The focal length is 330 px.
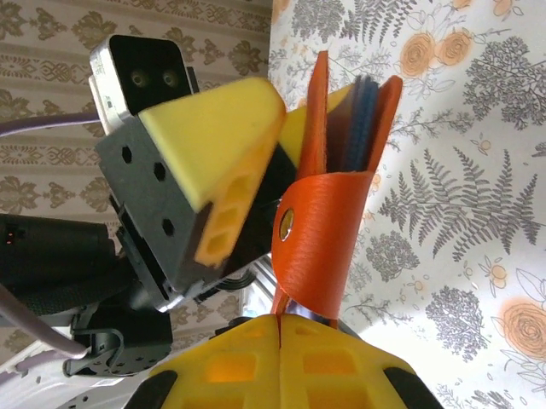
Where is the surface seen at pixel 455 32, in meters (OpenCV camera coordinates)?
(0.154, -0.146, 0.281)

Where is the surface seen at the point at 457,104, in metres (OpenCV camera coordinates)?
(0.156, -0.085, 0.282)

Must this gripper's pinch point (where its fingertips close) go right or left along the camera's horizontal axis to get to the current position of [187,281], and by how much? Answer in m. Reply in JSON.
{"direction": "left", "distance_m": 0.031}

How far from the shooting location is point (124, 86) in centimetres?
16.0

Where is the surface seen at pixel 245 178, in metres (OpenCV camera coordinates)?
(-0.009, -0.008, 0.098)

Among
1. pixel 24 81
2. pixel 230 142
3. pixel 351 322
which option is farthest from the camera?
pixel 24 81

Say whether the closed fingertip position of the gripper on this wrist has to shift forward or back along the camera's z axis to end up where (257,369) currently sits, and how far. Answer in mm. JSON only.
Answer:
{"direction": "back", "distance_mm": 28}

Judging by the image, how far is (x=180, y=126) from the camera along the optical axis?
92 mm

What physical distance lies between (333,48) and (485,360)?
0.384 m

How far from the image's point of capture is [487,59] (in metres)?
0.258

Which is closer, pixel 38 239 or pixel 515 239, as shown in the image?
pixel 38 239

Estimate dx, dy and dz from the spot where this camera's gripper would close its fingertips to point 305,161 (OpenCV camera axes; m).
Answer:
(0.008, -0.048, 0.005)

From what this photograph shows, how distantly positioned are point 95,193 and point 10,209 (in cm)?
13.3

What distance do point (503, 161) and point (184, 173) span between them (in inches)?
10.05

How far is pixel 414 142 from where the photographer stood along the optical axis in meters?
0.326

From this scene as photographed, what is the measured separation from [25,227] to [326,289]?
0.556ft

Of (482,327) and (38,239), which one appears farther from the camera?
(482,327)

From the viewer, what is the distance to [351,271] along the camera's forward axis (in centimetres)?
42.0

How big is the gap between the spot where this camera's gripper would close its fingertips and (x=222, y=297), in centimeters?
72.8

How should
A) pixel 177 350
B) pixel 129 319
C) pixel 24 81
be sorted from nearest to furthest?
pixel 129 319 → pixel 24 81 → pixel 177 350

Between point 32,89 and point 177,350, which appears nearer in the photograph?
point 32,89

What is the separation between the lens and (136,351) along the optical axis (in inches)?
9.01

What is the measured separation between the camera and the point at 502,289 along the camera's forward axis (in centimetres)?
25.3

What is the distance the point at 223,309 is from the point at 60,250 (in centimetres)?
65.6

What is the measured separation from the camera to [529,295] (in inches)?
9.31

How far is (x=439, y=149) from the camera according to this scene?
11.77 inches

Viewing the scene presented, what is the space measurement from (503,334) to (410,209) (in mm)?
130
